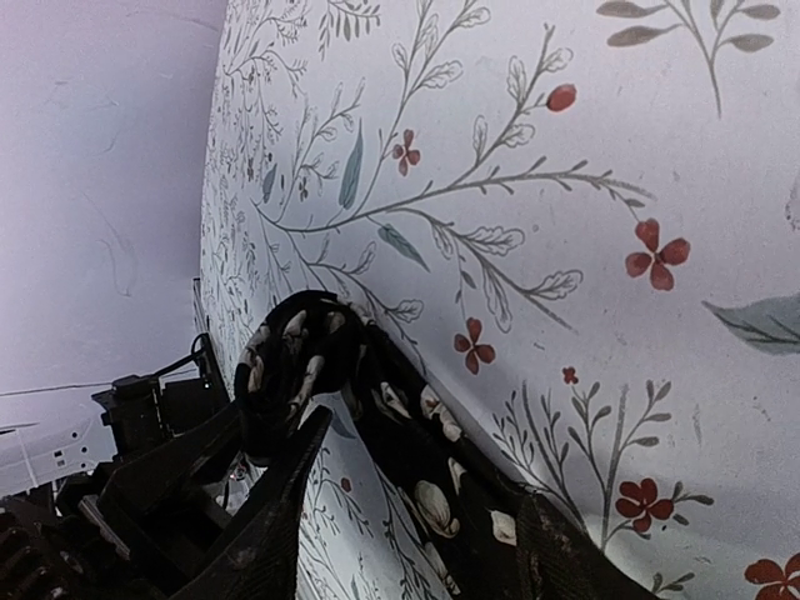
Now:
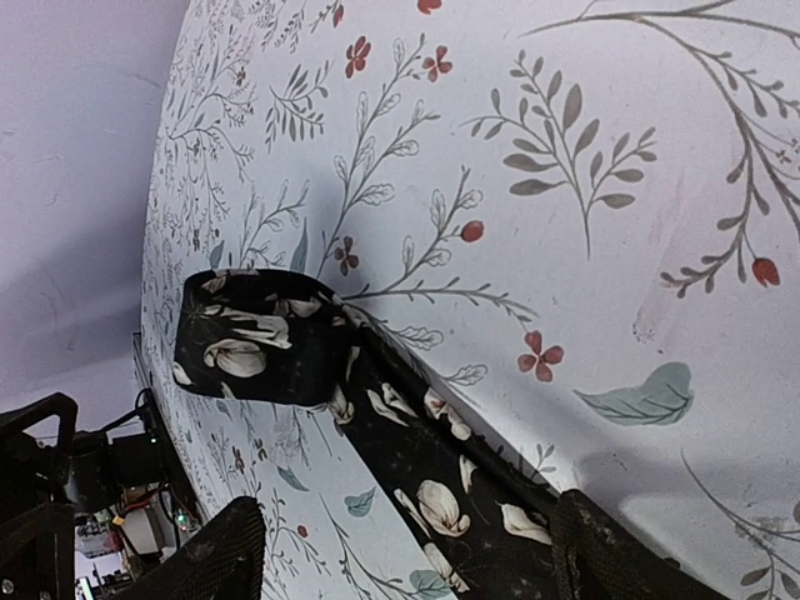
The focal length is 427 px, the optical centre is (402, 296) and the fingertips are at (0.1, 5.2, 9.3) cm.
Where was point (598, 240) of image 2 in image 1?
[730, 93]
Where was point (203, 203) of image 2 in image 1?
[257, 130]
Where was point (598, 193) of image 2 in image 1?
[724, 34]
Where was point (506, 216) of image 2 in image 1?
[605, 74]
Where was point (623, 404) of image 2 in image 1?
[771, 322]
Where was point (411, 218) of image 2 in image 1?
[484, 94]
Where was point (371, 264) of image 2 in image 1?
[435, 156]
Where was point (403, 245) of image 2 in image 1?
[473, 128]
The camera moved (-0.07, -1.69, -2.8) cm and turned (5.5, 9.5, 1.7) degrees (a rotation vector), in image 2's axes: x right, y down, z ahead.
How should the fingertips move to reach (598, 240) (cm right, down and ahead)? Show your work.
Same point in image 1: (730, 93)
Lens distortion: too large to triangulate
Depth ≈ 9.0 cm
Right of the camera ≈ 4.5 cm
Down from the camera ≈ -1.3 cm
From the fingertips = (right, down, depth) - fingertips = (4.5, -1.3, 9.0) - (0.1, 5.2, 9.3) = (4.4, -6.5, -0.3) cm
Is that point where the fingertips would close? no
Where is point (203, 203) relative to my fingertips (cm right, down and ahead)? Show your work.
Same point in image 1: (257, 130)
Lens distortion: too large to triangulate
Depth ≈ 28.3 cm
Right of the camera ≈ -14.5 cm
Down from the camera ≈ -6.8 cm
From the fingertips = (right, down, depth) - fingertips = (-14.5, -6.8, 28.3) - (0.1, 5.2, 9.3) = (-14.6, -12.0, 19.0) cm
Is that point where the fingertips would close? no
